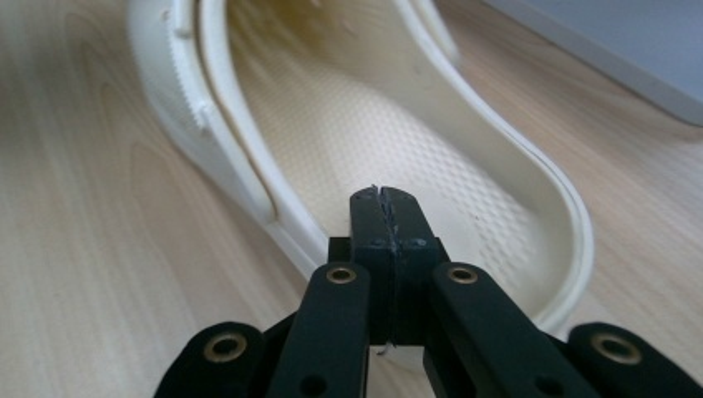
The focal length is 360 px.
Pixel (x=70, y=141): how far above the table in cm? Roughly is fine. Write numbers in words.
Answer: Zero centimetres.
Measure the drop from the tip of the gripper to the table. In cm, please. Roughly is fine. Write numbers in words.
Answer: Five centimetres.
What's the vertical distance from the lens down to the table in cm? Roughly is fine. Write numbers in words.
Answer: Sixteen centimetres.
